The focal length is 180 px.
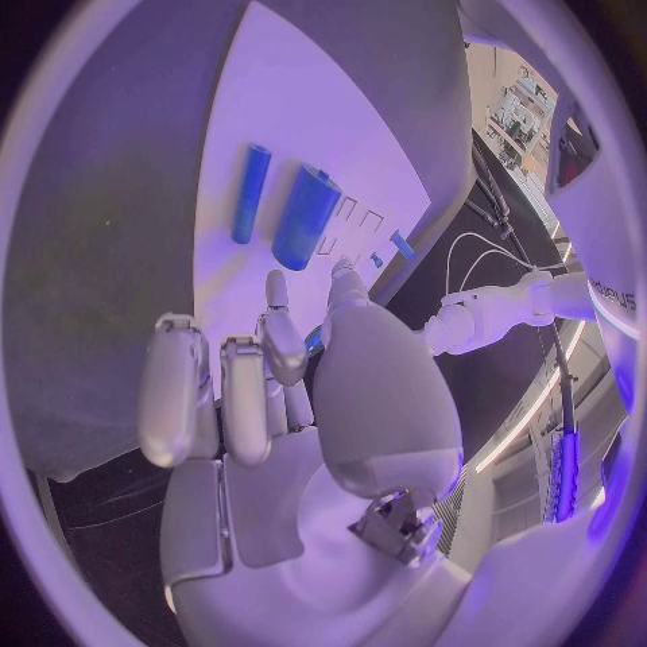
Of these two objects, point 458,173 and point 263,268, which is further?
point 458,173

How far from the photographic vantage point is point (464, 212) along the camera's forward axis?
0.540m

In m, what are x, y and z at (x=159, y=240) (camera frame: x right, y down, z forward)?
(-0.096, -0.040, 0.083)

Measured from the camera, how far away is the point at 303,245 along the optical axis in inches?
4.96

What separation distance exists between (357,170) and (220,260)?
0.442ft

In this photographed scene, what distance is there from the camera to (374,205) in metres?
0.196

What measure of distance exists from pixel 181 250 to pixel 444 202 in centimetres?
52.7

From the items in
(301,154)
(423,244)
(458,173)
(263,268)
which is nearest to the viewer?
(301,154)

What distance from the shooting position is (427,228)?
15.92 inches

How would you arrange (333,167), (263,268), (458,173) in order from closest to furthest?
1. (333,167)
2. (263,268)
3. (458,173)

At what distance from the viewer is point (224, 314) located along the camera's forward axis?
0.166 metres

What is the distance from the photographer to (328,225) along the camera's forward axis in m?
0.157

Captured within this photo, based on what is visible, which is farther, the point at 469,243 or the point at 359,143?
the point at 469,243

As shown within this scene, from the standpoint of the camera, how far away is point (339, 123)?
0.100 metres

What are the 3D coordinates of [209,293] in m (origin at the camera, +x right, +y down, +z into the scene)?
(-0.089, -0.020, 0.136)

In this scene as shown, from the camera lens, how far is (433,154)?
189mm

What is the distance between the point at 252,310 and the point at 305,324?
0.138 meters

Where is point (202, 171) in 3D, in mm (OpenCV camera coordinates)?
(-62, -66, 75)

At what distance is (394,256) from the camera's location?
1.258 feet

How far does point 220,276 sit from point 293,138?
98mm

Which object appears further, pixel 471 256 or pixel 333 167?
pixel 471 256

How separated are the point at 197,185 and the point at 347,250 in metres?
0.159

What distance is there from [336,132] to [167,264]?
14.0 centimetres
